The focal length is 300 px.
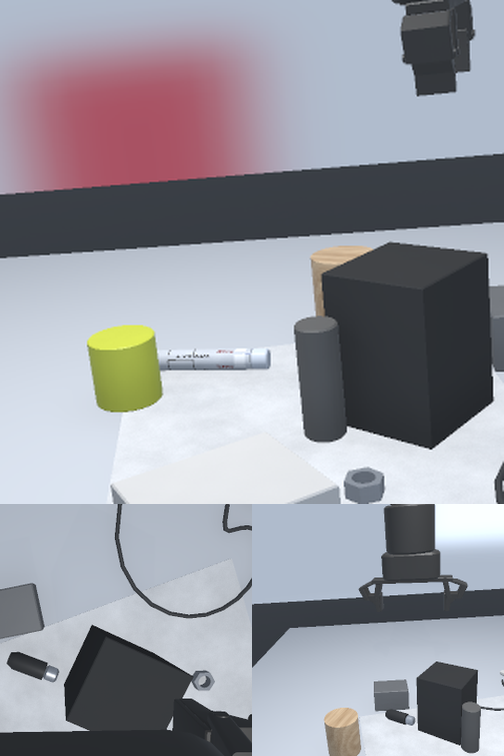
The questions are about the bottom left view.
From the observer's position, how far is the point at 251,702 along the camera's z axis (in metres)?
0.36

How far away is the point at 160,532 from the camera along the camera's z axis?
1.050 ft

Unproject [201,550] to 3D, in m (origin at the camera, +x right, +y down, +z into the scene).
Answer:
(0.075, -0.081, 0.331)

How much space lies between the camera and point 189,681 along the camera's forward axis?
0.24 m

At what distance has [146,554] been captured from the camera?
31.9 centimetres

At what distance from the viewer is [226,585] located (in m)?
0.34

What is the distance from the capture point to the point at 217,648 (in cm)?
34.6

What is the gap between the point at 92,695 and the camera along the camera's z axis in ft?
0.73

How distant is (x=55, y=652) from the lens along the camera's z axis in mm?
308

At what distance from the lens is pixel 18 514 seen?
28.7cm
